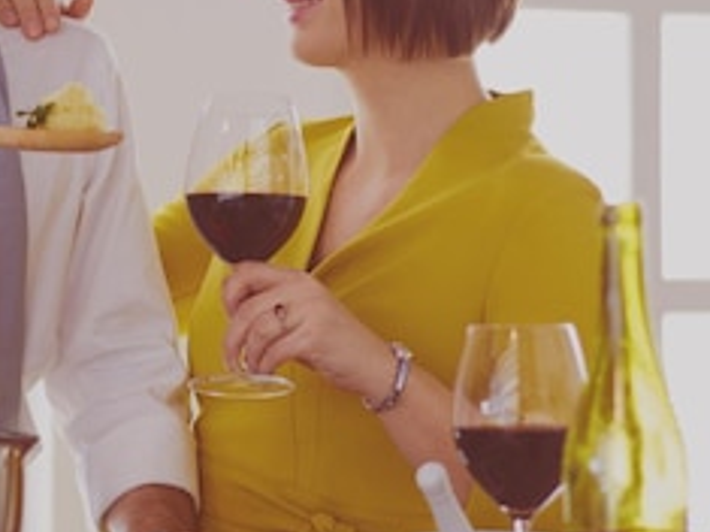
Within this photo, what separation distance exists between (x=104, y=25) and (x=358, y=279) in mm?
1243

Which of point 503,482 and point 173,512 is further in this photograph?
point 173,512

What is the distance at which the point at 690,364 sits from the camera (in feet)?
13.7

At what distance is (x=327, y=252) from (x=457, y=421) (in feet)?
2.84

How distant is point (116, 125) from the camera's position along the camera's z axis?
8.70 feet

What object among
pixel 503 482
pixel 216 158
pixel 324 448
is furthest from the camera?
pixel 324 448

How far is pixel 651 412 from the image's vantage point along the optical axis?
1.61 meters

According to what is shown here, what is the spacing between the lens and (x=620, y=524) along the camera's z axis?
159 centimetres

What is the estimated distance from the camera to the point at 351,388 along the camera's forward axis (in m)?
2.15

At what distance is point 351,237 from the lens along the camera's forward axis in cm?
246

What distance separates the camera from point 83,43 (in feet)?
8.69

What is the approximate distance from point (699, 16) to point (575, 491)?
2.65 metres

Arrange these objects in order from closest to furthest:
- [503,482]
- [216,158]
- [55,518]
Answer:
[503,482]
[216,158]
[55,518]

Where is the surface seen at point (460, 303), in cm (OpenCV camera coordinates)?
(11, 4, 235)

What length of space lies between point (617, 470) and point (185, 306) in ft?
3.93

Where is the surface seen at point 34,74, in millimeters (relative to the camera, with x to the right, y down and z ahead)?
(-377, -226, 2603)

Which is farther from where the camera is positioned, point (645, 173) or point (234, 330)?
point (645, 173)

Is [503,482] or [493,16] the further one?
[493,16]

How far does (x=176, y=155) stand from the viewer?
3.50 metres

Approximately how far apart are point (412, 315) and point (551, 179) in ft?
0.70

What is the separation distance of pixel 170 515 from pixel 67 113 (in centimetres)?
48

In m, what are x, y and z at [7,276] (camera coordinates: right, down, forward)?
(-0.38, 0.01, 2.42)

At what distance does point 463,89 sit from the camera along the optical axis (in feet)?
8.39
